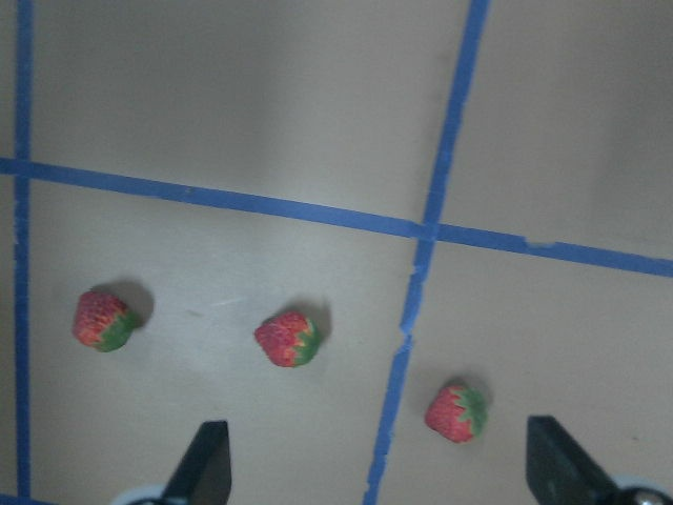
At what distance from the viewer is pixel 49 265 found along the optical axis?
0.29m

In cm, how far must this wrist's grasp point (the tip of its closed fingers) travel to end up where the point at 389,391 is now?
14.4

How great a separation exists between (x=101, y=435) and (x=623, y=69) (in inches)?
14.84

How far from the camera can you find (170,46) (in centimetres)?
25.9

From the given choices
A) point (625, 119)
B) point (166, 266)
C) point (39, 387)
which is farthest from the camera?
point (39, 387)

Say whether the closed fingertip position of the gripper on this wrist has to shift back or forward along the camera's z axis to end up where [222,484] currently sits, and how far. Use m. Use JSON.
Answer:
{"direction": "back", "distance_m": 0.023}

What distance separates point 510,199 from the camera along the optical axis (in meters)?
0.27

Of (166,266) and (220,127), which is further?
(166,266)

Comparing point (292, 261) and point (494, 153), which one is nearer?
point (494, 153)

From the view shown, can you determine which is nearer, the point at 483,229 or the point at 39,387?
the point at 483,229

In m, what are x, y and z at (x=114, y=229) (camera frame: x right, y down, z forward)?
(-0.131, -0.014, 0.286)

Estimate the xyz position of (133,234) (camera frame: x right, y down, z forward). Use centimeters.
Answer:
(-12.0, -1.2, 28.6)

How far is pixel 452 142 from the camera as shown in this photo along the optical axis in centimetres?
26.2

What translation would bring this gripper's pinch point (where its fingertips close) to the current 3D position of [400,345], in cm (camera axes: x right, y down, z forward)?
(2.5, -0.3, 13.2)

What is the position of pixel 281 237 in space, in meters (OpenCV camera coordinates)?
(-0.033, -0.010, 0.280)

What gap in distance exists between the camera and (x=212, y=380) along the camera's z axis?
0.31m

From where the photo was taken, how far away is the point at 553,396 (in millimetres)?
294

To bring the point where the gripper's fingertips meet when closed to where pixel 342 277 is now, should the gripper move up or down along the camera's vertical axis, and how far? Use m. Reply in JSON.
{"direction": "up", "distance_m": 0.044}

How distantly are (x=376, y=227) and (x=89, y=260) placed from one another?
172 millimetres

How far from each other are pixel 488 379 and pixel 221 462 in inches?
7.94

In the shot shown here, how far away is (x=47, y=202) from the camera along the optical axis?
0.934ft

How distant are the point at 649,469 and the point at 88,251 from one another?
36.9cm

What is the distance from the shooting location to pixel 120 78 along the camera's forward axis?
26.5cm

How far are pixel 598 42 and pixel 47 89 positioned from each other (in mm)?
293

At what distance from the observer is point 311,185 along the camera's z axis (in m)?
0.27

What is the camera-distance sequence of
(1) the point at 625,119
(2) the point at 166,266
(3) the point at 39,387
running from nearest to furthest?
(1) the point at 625,119
(2) the point at 166,266
(3) the point at 39,387

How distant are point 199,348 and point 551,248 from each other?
21.6cm
